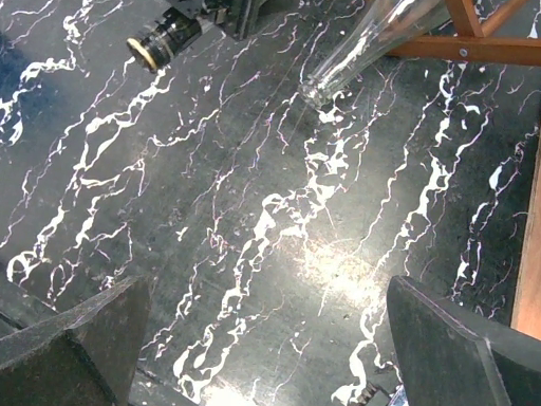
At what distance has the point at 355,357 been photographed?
1.397 feet

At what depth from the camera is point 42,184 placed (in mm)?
495

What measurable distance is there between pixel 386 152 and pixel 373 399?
0.24 m

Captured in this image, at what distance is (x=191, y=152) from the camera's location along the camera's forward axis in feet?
1.61

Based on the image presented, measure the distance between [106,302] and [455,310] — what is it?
0.279 ft

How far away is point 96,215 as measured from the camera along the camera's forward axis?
482 mm

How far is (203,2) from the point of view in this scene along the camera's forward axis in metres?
0.29

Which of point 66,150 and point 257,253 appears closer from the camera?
point 257,253

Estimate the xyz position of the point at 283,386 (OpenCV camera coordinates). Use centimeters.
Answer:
(1.2, 17.3, 42.3)

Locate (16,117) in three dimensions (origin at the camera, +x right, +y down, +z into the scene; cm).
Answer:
(-28.6, -9.5, 51.9)

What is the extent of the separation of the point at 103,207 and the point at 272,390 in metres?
0.25

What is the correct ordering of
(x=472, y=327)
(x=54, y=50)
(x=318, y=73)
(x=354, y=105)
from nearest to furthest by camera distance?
(x=472, y=327)
(x=318, y=73)
(x=354, y=105)
(x=54, y=50)

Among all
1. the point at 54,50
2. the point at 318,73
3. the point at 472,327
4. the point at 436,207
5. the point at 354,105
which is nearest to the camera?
the point at 472,327

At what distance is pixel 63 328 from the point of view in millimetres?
95

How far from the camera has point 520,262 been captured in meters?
0.44

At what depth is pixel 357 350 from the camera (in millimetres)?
427

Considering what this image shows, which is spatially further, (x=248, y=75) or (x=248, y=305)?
(x=248, y=75)

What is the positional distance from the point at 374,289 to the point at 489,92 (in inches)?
9.61

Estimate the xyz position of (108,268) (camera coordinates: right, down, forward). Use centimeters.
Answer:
(-16.6, 6.7, 46.6)

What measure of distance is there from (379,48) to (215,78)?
18.4 centimetres

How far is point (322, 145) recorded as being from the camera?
1.590ft

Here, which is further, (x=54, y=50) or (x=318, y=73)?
(x=54, y=50)

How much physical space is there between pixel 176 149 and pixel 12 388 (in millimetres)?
437
